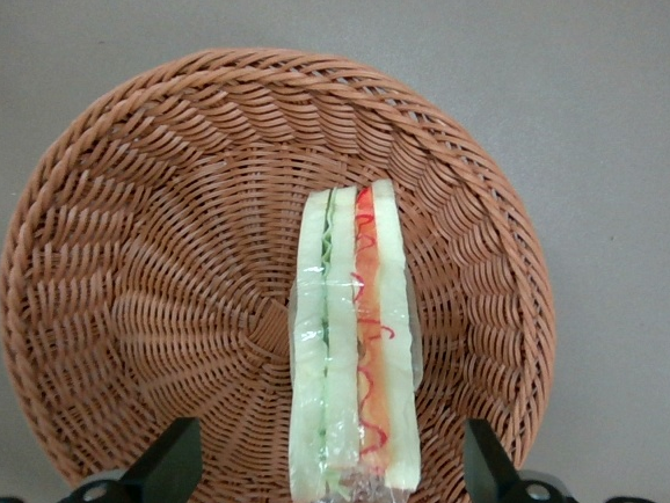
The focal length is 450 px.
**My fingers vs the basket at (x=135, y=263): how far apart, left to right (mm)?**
From here, 129 mm left.

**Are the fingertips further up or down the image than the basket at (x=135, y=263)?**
The fingertips are further down in the image.

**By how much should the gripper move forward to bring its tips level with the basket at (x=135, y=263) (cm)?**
About 11.7 cm, forward only.

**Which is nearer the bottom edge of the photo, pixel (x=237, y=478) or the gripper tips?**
Pixel (x=237, y=478) is nearer the bottom of the photo than the gripper tips.

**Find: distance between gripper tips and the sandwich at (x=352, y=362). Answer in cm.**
The fingertips are 2.8 cm from the sandwich at (x=352, y=362).

